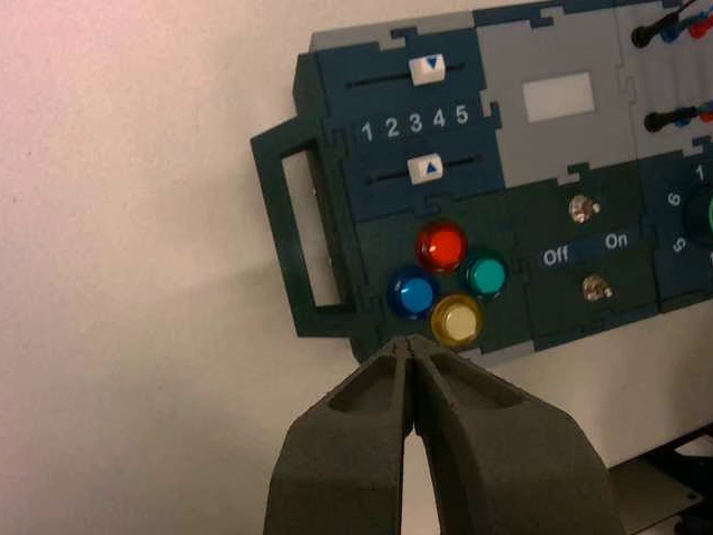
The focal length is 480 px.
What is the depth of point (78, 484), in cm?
34.4
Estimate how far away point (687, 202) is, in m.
0.33
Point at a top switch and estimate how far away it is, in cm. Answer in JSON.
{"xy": [582, 207], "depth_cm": 31.2}
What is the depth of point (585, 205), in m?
0.31
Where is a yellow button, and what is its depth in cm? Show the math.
Pixel: (456, 322)
Edges: (430, 320), (482, 320)
Size in pixels = 482 - 430 = 52 px
Actual size ≈ 3.3 cm
Distance = focal length · actual size / size in pixels = 480 · 3.3 / 52 = 30.5 cm
